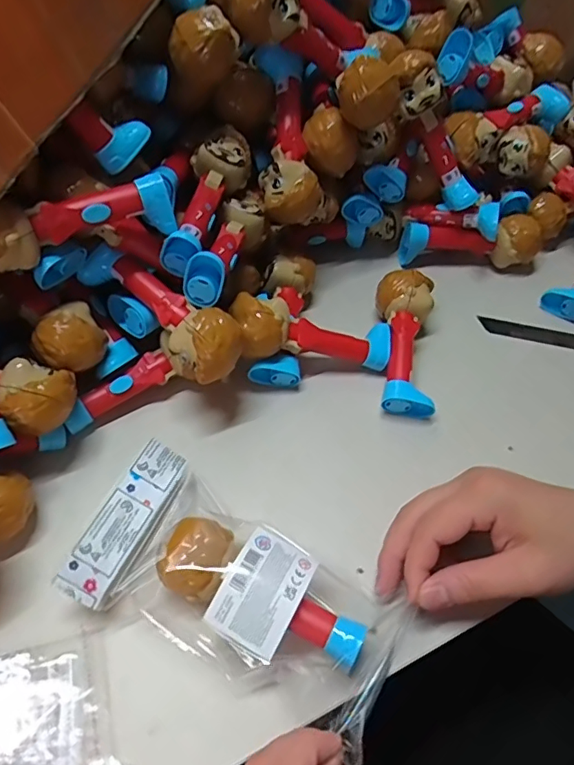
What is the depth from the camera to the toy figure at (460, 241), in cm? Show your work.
Edge pixels: (399, 243), (541, 246)
Actual span parallel to the image plane ≈ 12.9 cm
Span in pixels = √((541 - 399)² + (246 - 243)²) = 142 px
Focal length ≈ 530 px
Depth = focal length · actual span / span in pixels = 530 · 12.9 / 142 = 48.1 cm
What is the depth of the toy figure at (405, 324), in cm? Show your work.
Edge pixels: (405, 269), (406, 417)
Actual span parallel to the image plane ≈ 11.4 cm
Span in pixels = √((406 - 405)² + (417 - 269)²) = 148 px
Depth = focal length · actual span / span in pixels = 530 · 11.4 / 148 = 40.8 cm
